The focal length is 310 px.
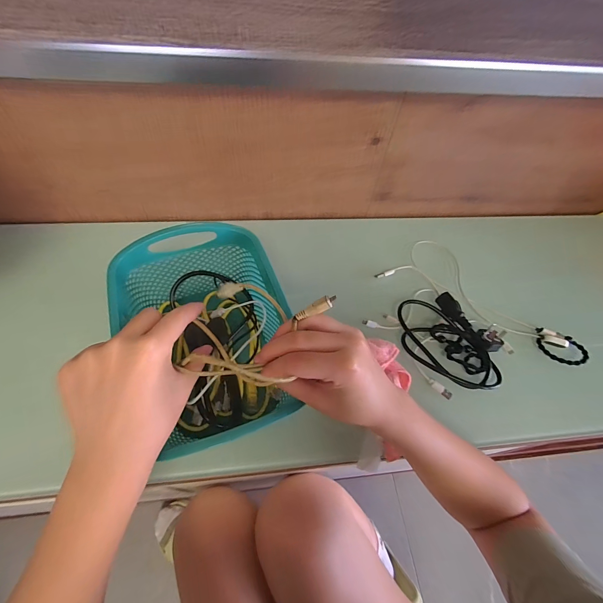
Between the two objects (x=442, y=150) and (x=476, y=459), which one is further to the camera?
(x=442, y=150)

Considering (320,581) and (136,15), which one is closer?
(136,15)

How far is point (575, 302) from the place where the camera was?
87.0 cm

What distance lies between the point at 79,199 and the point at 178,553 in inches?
20.78

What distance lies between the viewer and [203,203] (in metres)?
0.519

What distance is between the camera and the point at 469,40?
361 millimetres

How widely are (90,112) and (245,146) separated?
0.646ft

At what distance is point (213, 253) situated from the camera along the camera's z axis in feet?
1.333

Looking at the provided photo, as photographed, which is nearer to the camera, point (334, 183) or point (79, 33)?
point (79, 33)

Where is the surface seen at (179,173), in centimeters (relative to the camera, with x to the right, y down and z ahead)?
(-18.5, -19.4, 47.2)

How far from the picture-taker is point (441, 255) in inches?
21.52

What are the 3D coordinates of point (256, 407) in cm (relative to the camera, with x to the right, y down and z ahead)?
(-5.2, 12.3, 35.3)

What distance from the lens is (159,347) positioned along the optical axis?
21.0 cm

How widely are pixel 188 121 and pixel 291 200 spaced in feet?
0.642

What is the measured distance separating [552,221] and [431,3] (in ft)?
2.141

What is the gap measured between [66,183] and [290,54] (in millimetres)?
372

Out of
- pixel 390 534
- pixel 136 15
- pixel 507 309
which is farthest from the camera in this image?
pixel 507 309

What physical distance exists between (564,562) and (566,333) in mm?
953

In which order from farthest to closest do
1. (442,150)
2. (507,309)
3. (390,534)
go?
(507,309) > (390,534) > (442,150)

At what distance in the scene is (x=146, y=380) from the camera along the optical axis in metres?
0.201

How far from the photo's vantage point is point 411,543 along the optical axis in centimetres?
73.6

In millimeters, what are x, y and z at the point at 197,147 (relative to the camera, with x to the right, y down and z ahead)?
(-148, -218, 442)

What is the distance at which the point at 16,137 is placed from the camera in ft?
1.300
